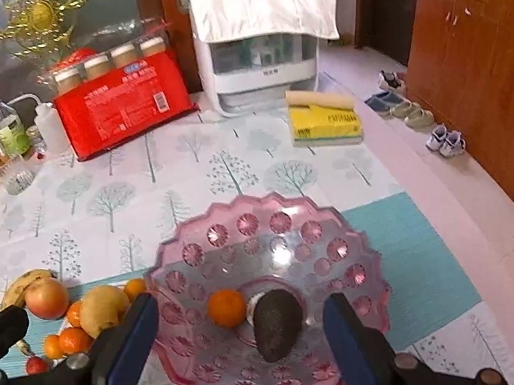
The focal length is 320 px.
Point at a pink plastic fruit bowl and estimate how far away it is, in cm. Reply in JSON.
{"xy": [291, 216], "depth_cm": 41.5}
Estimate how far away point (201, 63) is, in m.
0.63
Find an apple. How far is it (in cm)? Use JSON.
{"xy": [46, 297], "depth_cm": 36.1}
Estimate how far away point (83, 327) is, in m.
0.33
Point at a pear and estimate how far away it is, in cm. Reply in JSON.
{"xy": [102, 310], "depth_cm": 33.4}
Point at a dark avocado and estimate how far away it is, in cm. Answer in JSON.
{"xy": [277, 331], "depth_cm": 31.5}
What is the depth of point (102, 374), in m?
0.06
